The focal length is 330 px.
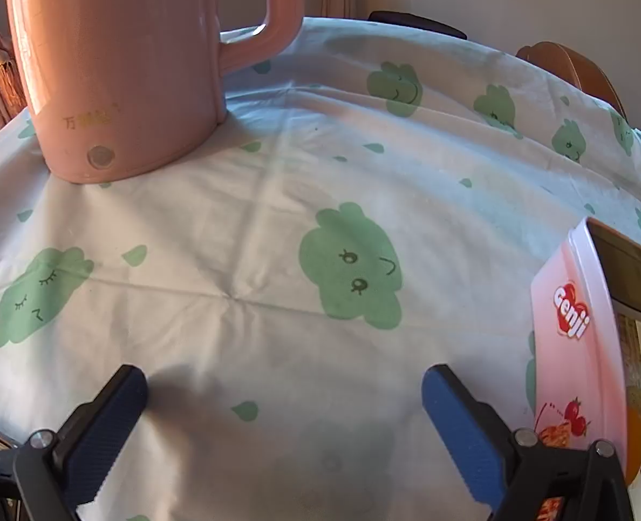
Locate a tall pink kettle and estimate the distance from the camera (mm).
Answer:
(120, 40), 117 mm

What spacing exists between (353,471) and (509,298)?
0.107 m

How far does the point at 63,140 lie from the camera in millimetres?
140

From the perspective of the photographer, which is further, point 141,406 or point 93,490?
point 141,406

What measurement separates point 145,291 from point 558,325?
0.582ft

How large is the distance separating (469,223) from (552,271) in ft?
0.177

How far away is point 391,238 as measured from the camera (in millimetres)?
154

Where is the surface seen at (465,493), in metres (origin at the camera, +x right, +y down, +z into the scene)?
(0.055, 0.081, 0.088)

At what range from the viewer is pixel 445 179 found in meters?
0.190

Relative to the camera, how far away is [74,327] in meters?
0.109

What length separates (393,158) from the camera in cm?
19.5

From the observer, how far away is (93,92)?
0.127m

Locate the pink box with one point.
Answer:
[616, 380]

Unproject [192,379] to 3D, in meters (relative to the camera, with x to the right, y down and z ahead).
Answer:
(-0.044, 0.042, 0.103)

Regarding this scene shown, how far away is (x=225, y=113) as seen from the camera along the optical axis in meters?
0.218

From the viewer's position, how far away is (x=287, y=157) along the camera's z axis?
185 millimetres

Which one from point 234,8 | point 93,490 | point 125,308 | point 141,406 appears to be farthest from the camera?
point 234,8

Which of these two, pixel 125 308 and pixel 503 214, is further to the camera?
pixel 503 214

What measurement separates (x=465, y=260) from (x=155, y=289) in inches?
5.62
